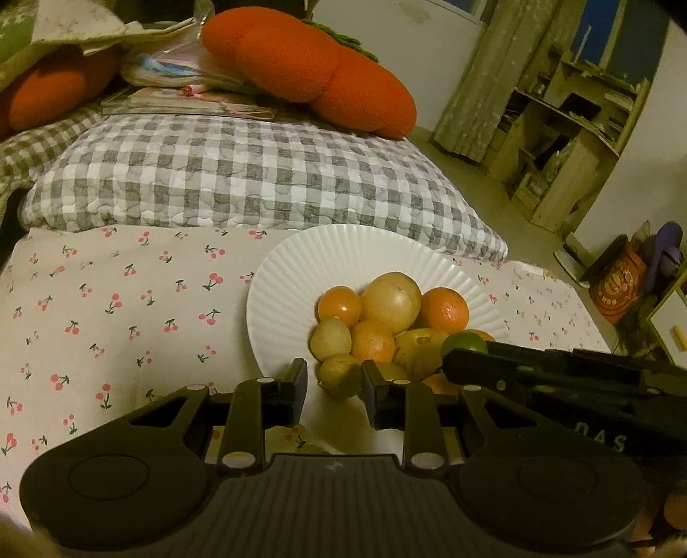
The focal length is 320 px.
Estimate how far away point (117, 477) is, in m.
0.05
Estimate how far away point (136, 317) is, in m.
0.21
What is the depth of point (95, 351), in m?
0.18
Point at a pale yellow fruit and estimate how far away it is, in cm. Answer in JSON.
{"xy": [392, 299], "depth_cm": 22.5}
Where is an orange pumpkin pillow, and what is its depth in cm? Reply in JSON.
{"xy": [287, 57], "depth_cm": 30.1}
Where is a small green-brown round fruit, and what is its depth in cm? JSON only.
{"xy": [330, 340], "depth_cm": 19.7}
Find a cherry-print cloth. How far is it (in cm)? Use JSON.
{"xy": [113, 318], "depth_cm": 20.3}
